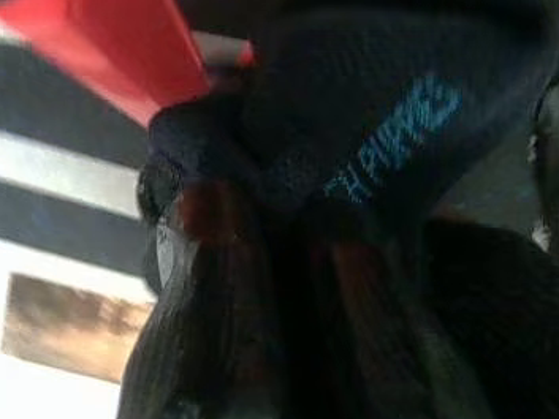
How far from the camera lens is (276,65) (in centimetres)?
11.5

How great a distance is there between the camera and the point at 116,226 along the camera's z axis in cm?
71.5

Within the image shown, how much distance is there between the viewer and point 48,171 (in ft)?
2.324

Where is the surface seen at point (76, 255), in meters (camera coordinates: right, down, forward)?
(-0.234, 0.054, 0.723)

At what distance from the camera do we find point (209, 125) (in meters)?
0.114

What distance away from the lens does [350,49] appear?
112mm

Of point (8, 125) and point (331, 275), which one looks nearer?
point (331, 275)

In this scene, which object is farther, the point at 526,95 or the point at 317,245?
the point at 526,95

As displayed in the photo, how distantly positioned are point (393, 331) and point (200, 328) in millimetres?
20

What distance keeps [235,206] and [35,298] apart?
27.95 inches

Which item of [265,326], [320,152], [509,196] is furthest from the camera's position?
[509,196]

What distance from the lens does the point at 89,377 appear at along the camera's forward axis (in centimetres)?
74.5

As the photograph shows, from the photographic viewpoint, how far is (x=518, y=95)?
0.123 meters

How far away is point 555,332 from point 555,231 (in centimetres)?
55.1

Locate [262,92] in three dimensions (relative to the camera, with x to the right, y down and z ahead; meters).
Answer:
(-0.003, -0.021, 0.117)

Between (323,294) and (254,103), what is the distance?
2.09 inches

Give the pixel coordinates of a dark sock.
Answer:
[385, 122]

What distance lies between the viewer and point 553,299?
0.112 meters
